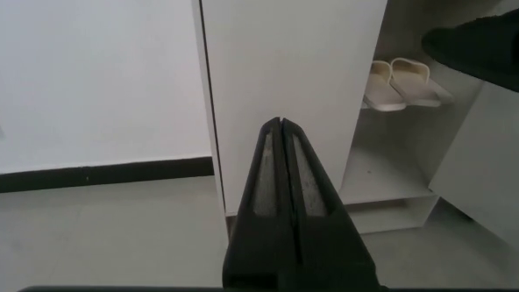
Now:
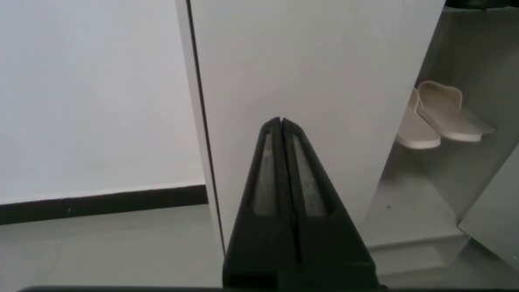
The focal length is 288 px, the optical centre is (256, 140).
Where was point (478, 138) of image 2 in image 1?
[438, 104]
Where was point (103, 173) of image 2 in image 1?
[118, 143]
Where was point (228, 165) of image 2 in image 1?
[230, 112]
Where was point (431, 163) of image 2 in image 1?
[408, 135]
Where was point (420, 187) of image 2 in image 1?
[398, 155]
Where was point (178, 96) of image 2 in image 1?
[186, 73]
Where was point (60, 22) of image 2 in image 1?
[89, 6]
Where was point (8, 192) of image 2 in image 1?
[35, 160]
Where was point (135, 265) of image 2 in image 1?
[147, 224]
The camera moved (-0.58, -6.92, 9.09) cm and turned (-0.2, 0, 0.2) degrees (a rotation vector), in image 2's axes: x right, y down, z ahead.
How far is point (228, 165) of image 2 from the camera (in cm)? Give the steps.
In image 1: (230, 112)
Lens distortion: small
Corrected for the turn = (230, 112) rotated by (0.2, 0, -0.2) degrees = (230, 111)
Disparity in y = 111 - 165 = -54 px
Pixels from centre = 111 - 140 = -29 px
Depth = (focal length * move down - pixels from centre * move ahead) / disparity = (288 * (-6.92) - (-29) * 9.09) / (-54) = (-1992.96 - (-263.61)) / (-54) = -1729.35 / (-54) = 32.0 cm
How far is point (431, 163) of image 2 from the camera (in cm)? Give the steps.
In image 1: (408, 135)
Lens distortion: small
Corrected for the turn = (408, 135) rotated by (0.2, 0, -0.2) degrees = (408, 133)
Disparity in y = 133 - 163 = -30 px
Pixels from centre = 133 - 140 = -7 px
Depth = (focal length * move down - pixels from centre * move ahead) / disparity = (288 * (-6.92) - (-7) * 9.09) / (-30) = (-1992.96 - (-63.63)) / (-30) = -1929.33 / (-30) = 64.3 cm
